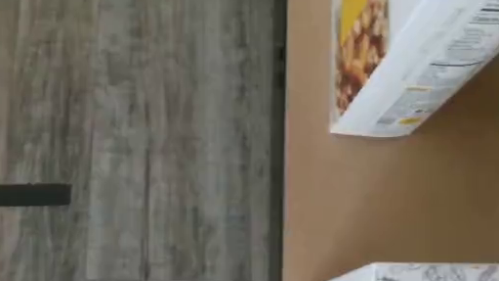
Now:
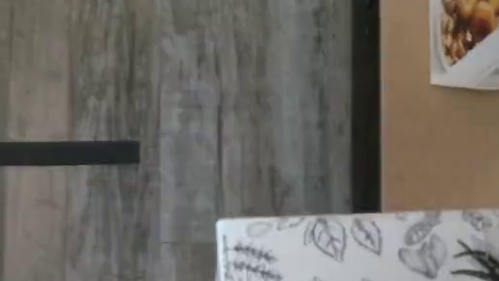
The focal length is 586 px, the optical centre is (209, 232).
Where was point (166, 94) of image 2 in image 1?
[98, 140]
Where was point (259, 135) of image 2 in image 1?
[184, 178]
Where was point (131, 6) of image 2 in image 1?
[68, 59]
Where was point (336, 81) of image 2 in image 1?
[259, 129]
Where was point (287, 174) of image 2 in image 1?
[210, 215]
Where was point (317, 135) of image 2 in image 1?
[240, 179]
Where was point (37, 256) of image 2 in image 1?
out of view
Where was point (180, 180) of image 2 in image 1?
[107, 220]
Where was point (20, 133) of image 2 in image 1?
out of view
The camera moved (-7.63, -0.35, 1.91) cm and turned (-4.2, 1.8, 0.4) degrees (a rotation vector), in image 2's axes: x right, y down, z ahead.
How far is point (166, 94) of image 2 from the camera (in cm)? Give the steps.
Same point in image 1: (98, 140)
Lens distortion: small
With the camera's turn undone = (98, 140) rotated by (4.2, -1.8, -0.4) degrees = (76, 95)
Parallax in x = 76 - 166 = -90 px
Pixels from centre = 76 - 209 = -133 px
Depth = (focal length * move right - pixels from centre * move ahead) / parallax = (586 * (-7.63) - (-133) * 1.91) / (-90) = (-4471.18 - (-254.03)) / (-90) = -4217.15 / (-90) = 46.9 cm
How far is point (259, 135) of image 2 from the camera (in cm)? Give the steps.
Same point in image 1: (184, 178)
Lens distortion: small
With the camera's turn undone = (184, 178) rotated by (4.2, -1.8, -0.4) degrees = (165, 134)
Parallax in x = 165 - 259 = -94 px
Pixels from centre = 165 - 209 = -44 px
Depth = (focal length * move right - pixels from centre * move ahead) / parallax = (586 * (-7.63) - (-44) * 1.91) / (-94) = (-4471.18 - (-84.04)) / (-94) = -4387.14 / (-94) = 46.7 cm
